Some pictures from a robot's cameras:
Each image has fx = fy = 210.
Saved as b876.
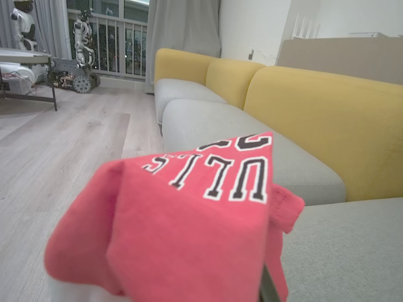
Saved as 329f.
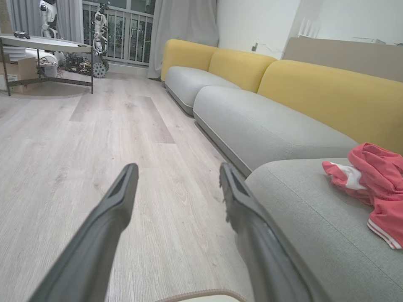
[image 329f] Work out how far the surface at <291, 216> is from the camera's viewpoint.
0.55 meters

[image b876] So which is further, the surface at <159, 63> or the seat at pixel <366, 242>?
the surface at <159, 63>

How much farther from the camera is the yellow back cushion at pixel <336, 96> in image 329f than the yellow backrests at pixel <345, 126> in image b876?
0.55 meters

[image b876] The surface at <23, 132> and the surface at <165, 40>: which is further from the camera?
the surface at <165, 40>

